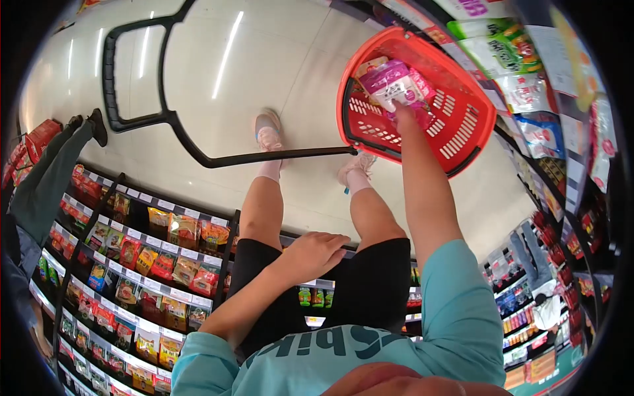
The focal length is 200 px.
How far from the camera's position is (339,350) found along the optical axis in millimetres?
223

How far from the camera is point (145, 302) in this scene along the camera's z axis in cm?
64.9

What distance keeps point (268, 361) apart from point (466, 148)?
73.1cm

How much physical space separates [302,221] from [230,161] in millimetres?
1001

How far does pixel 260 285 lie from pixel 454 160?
65.7cm

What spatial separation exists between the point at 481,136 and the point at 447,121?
169mm

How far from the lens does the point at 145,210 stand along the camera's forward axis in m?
0.921

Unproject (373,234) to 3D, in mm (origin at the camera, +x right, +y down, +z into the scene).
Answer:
(165, 85, 541)

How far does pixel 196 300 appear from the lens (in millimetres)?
741

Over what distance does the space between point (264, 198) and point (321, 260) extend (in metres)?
0.314

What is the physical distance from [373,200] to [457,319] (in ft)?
1.718

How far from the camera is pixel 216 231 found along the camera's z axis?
1067 mm

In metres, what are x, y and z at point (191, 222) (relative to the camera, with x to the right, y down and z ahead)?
(-0.693, 0.109, 0.991)

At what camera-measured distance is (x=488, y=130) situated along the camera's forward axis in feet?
1.337

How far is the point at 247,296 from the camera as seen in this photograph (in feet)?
1.056

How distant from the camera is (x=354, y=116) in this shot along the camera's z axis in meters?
0.544

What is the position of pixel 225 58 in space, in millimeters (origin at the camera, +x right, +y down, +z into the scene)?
(-1410, -2318, 2379)

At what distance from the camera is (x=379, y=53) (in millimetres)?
504
